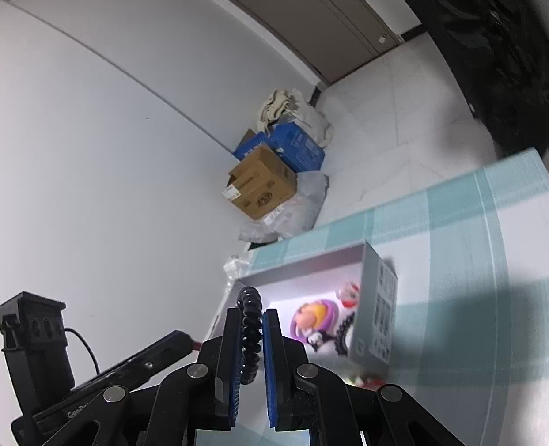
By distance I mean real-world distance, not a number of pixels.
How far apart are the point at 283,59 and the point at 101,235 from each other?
82.57 inches

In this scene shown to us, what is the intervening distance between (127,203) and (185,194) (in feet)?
0.89

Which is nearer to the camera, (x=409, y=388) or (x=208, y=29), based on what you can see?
(x=409, y=388)

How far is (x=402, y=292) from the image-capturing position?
220mm

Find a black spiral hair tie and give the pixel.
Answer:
(251,333)

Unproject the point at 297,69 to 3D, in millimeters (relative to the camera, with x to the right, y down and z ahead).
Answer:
(236, -1430, 2233)

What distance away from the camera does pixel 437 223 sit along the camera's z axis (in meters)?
0.23

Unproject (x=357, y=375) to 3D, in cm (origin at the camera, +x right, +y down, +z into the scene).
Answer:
(6.6, 11.4, 17.7)

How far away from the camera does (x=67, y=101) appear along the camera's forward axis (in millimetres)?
865

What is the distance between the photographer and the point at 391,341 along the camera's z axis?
19.6 centimetres

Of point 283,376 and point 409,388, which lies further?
point 409,388

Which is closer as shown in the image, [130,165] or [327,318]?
[327,318]

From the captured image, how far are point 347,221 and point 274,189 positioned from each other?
84.7cm

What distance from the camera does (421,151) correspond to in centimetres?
92.9

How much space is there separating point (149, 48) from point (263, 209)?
1177 millimetres

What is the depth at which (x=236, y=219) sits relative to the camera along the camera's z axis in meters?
1.32

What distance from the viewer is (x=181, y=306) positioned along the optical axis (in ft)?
3.38

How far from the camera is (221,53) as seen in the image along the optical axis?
161.2 centimetres
